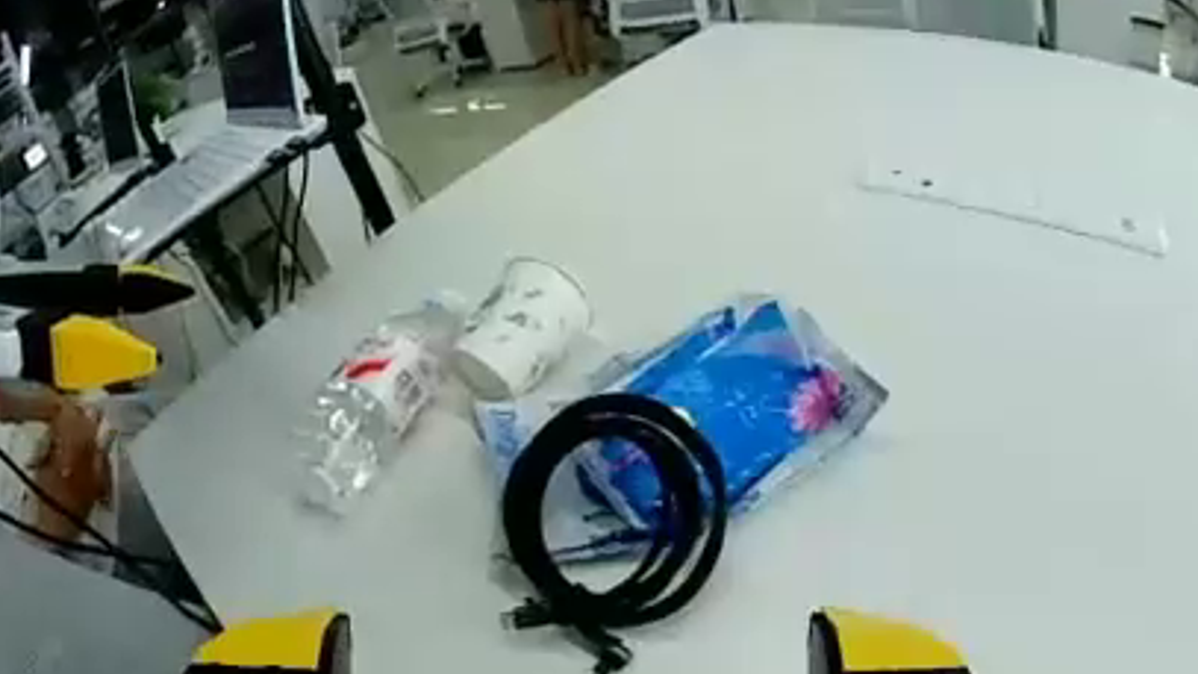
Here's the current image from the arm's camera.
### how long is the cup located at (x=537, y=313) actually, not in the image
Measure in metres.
0.094 m

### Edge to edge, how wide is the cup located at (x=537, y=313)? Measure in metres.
0.059 m

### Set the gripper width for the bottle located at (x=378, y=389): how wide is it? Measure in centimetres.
5.8 cm

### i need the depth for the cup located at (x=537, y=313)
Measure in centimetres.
38.2 cm

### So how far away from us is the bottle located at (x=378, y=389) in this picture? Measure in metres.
0.373 m

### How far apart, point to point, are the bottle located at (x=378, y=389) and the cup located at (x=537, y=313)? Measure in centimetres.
10.9 cm

